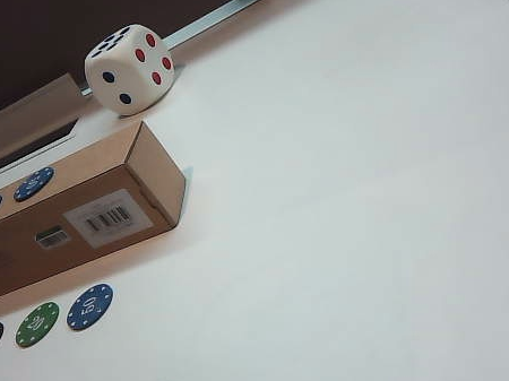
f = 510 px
**depth check: moving the white die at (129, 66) to the box at (112, 195), does it go closer to the camera or farther from it?**
Closer

**Move the white die, not the camera: which way, horizontally, gets it centred in the image?**
Right

**Is the white die narrow enough for the robot's fingers, which open to 200 mm?**
Yes

